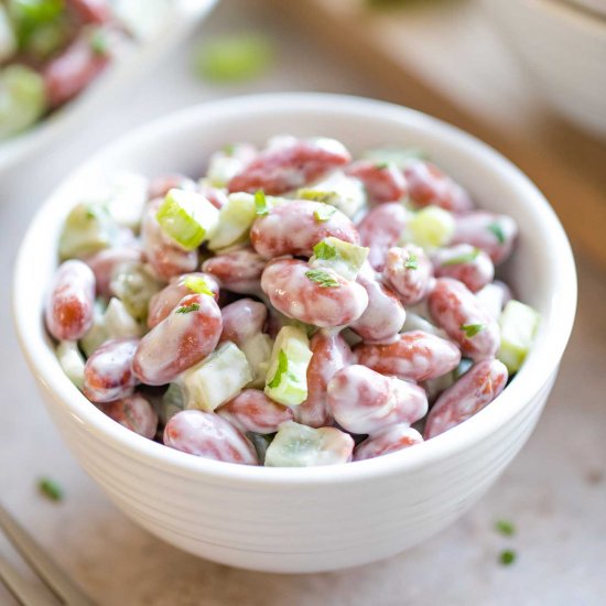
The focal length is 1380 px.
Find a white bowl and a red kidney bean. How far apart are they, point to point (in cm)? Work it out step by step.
White bowl: at (339, 490), depth: about 21.7 cm
Red kidney bean: at (290, 166), depth: about 26.0 cm
Gap in the image plane: about 5.6 cm
Depth gap = 26.0 - 21.7 = 4.3 cm
Distance = sqrt(gap in the image plane^2 + depth gap^2) = sqrt(5.6^2 + 4.3^2) = 7.1 cm
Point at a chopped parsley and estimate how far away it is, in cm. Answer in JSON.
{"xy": [280, 369], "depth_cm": 22.9}
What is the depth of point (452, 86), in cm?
34.6
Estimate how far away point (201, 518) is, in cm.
22.6
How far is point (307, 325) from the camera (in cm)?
23.8
